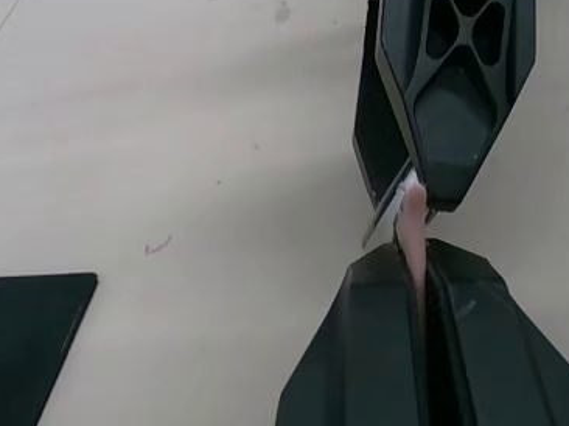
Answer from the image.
(1) With point (450,363) as zero, what's the depth of point (268,33) in meters? A rough figure will do.
Solution: Around 0.24 m
(2) Could you estimate how far the strap @ (411,237) is from the camera in meters? A rough figure will do.
Solution: Around 0.09 m
(3) How distant is point (464,13) from the strap @ (411,237) in meters? A rough figure will do.
Solution: Around 0.05 m
(4) Of point (459,330) and point (464,13), which has the smaller depth?
Solution: Point (459,330)
(5) Distance of point (196,319) from the lens in meters? A rough figure will do.
Solution: Around 0.21 m
(6) What's the distance to point (282,142) from the camera position in meters? A rough figure will do.
Solution: Around 0.25 m
(7) Estimate depth: point (154,279). (in meters) A rough figure will do.
Solution: Around 0.23 m
